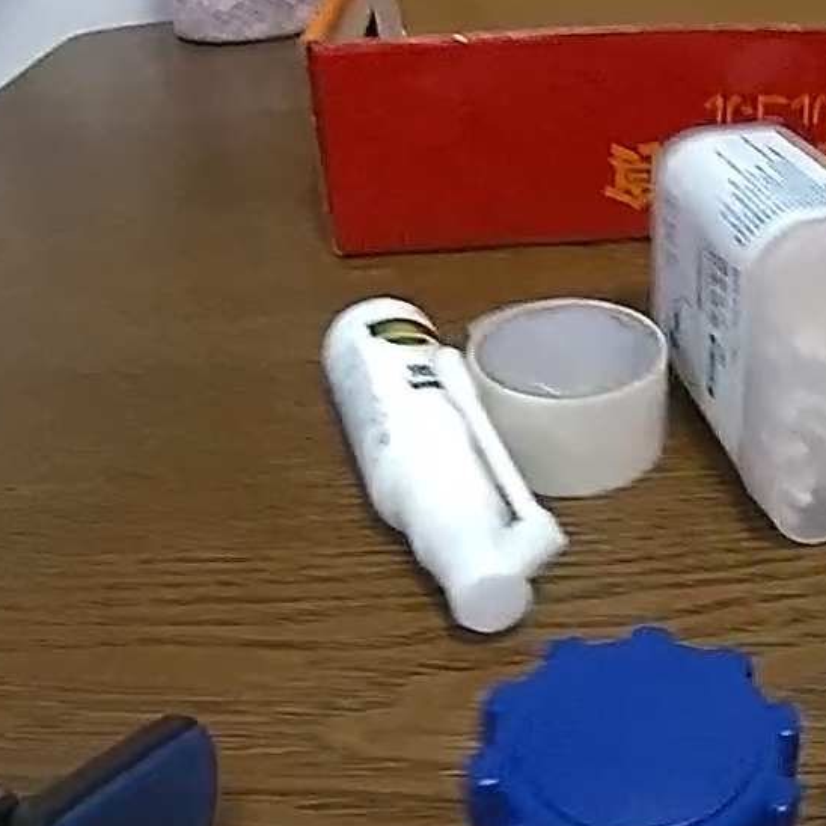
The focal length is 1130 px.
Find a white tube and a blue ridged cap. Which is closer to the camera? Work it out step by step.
White tube: pixel (434, 451), depth ≈ 21.9 cm
Blue ridged cap: pixel (638, 823), depth ≈ 15.8 cm
Depths: 15.8 < 21.9
Answer: blue ridged cap
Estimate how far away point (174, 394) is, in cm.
28.8
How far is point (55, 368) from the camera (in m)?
0.304
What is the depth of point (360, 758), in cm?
19.0
